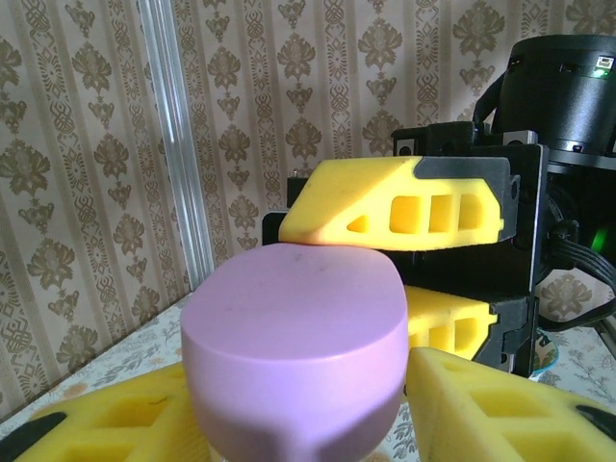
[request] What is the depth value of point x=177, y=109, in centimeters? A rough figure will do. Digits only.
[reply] 72
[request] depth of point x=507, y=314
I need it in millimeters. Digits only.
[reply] 120
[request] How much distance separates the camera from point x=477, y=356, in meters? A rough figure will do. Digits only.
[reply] 0.12
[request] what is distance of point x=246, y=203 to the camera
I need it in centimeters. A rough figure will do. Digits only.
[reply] 74
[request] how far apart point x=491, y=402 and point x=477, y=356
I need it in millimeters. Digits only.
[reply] 54
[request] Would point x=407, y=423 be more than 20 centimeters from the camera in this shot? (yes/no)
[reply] yes
